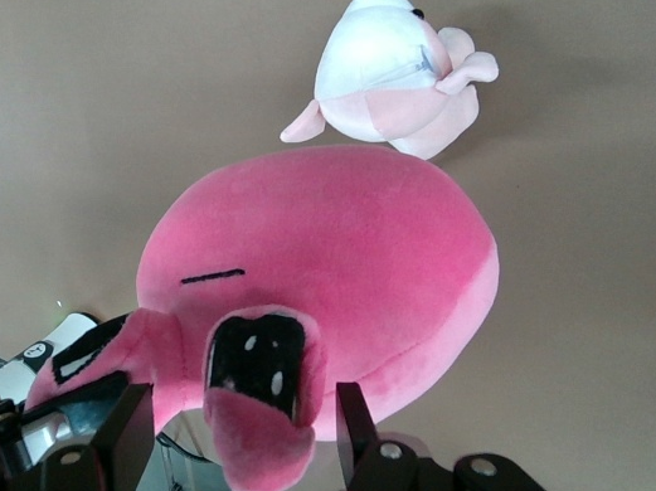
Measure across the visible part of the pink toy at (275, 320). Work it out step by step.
Physical span ≈ 13.0 cm
Endpoints: (157, 226), (392, 412)
Span in pixels = √((392 - 157)² + (412 - 226)²) = 300 px
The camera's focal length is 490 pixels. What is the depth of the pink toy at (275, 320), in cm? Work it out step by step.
Distance = focal length × physical span / span in pixels = 490 × 13.0 / 300 = 21.2 cm
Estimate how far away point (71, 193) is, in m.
0.847
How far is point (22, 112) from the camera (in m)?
0.833
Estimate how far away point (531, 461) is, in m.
0.591
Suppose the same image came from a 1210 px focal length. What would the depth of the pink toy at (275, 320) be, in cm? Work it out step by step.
Distance = focal length × physical span / span in pixels = 1210 × 13.0 / 300 = 52.4 cm
